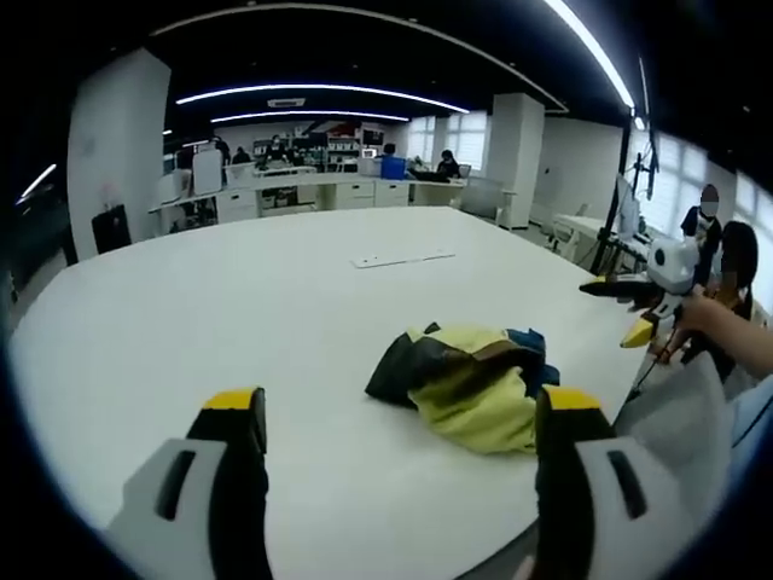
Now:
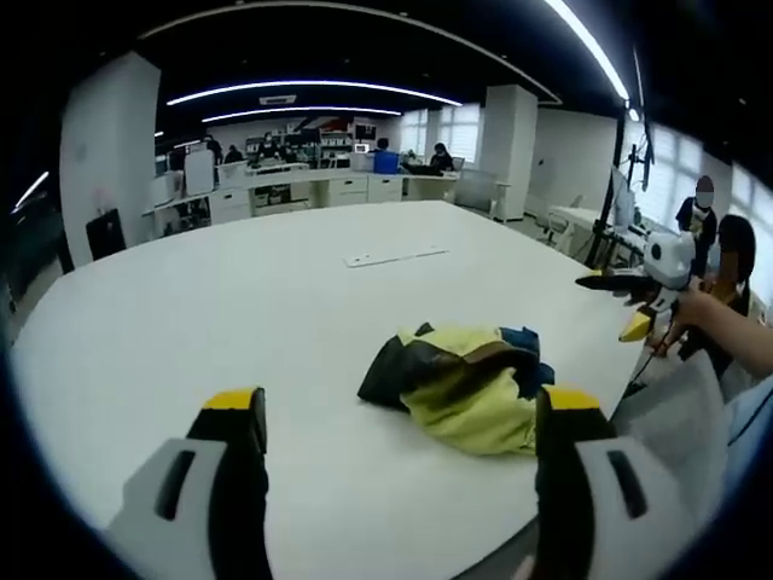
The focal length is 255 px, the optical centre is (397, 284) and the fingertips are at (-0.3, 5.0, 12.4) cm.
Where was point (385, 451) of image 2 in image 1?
[390, 449]
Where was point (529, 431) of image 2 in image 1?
[533, 430]
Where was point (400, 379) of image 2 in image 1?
[408, 375]
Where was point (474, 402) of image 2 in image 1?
[480, 401]
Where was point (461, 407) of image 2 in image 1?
[468, 405]
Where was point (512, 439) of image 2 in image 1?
[518, 437]
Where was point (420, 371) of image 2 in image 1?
[430, 367]
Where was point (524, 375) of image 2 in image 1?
[530, 374]
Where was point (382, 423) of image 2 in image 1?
[388, 421]
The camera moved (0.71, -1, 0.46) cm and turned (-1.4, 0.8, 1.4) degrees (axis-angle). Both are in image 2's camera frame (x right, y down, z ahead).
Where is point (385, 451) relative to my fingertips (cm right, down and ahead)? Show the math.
Same point in image 1: (390, 449)
Lens distortion: too large to triangulate
Depth by eye ~ 23.0 cm
Right of the camera ~ -1.2 cm
Down from the camera ~ 17.7 cm
Offset = (right, down, depth) - fingertips = (-1.2, 17.7, 23.0) - (-0.3, 5.0, 12.4) = (-0.9, 12.7, 10.6) cm
Is that point where the fingertips would close? no
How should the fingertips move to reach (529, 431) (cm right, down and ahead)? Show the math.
Same point in image 1: (533, 430)
Lens distortion: too large to triangulate
Depth by eye ~ 21.3 cm
Right of the camera ~ 14.2 cm
Down from the camera ~ 15.8 cm
Offset = (right, down, depth) - fingertips = (14.2, 15.8, 21.3) - (-0.3, 5.0, 12.4) = (14.5, 10.8, 8.9) cm
Is that point where the fingertips would close? no
